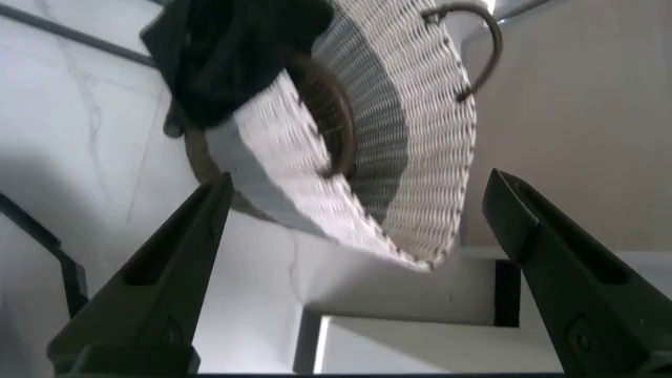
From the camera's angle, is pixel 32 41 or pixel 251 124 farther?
pixel 32 41

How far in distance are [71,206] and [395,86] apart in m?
0.632

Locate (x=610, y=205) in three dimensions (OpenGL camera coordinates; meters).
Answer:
(0.709, -0.036, -0.859)

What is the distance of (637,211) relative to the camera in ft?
2.682

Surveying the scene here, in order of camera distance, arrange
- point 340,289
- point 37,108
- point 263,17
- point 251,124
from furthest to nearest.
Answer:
point 340,289 → point 37,108 → point 251,124 → point 263,17

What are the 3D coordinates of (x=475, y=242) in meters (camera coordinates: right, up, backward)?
(0.462, -0.167, -1.110)

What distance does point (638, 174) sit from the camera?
0.830 meters

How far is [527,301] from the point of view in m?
1.143

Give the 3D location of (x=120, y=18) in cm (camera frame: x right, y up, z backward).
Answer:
(-42.9, 34.7, -67.3)

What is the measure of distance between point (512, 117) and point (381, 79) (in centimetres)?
66.0

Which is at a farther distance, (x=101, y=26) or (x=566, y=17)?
(x=566, y=17)

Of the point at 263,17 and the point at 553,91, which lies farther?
the point at 553,91

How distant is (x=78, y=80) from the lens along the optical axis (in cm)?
62.8

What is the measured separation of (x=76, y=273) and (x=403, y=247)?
58.5 cm

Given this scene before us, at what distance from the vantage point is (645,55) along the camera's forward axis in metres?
0.864

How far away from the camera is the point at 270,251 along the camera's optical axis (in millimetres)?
801

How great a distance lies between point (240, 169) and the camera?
523mm

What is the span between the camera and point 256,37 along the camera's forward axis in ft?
0.898

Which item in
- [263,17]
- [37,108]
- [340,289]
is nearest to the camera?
[263,17]

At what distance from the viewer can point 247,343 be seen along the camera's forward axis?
0.760m

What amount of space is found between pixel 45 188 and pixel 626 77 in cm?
134.8

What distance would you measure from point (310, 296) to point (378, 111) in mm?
476

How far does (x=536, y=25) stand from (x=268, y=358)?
1268mm
